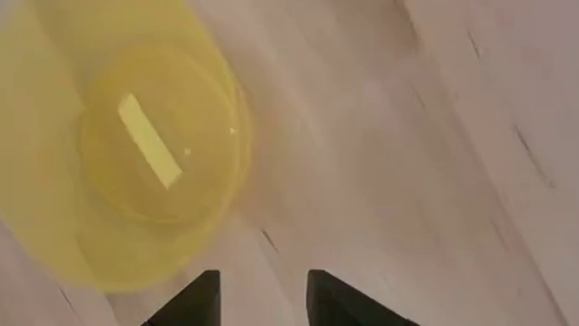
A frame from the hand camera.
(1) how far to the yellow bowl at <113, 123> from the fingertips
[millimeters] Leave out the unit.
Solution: 125
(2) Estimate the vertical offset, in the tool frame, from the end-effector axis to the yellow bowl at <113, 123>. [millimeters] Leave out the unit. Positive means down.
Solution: -29
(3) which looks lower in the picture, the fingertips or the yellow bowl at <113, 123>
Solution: the fingertips
